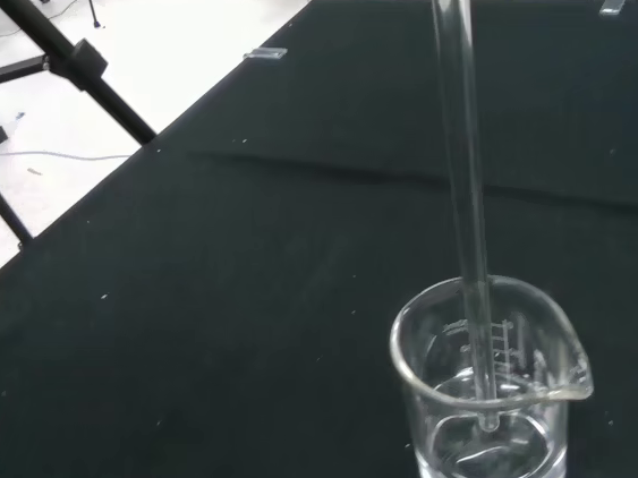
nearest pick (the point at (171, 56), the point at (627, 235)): point at (627, 235)
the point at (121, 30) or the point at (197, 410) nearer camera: point at (197, 410)
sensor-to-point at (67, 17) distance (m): 3.43
